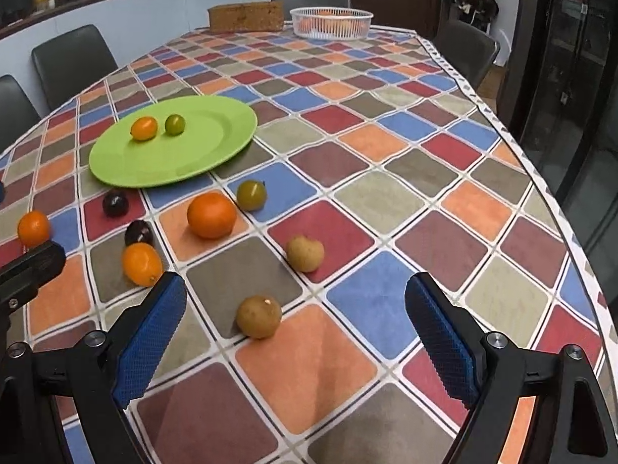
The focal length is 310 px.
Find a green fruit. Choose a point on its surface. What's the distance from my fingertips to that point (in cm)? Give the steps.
Where the fingertips would meet: at (298, 272), depth: about 12.9 cm
Green fruit: at (252, 195), depth: about 26.8 cm
Forward = object depth - fingertip depth = 26.8 - 12.9 = 13.9 cm
Right of the fingertips: about -3.9 cm
Down from the fingertips: about -2.9 cm
Straight-line distance = sqrt(forward^2 + right^2 + down^2) = sqrt(13.9^2 + (-3.9)^2 + (-2.9)^2) = 14.7 cm
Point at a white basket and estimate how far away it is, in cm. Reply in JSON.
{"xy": [332, 21], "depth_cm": 81.2}
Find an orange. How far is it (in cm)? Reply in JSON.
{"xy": [34, 228], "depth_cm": 22.0}
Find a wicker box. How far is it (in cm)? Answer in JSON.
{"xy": [246, 16], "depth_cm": 92.9}
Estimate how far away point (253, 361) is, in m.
0.17
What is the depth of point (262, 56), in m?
0.69
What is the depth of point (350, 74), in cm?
57.7
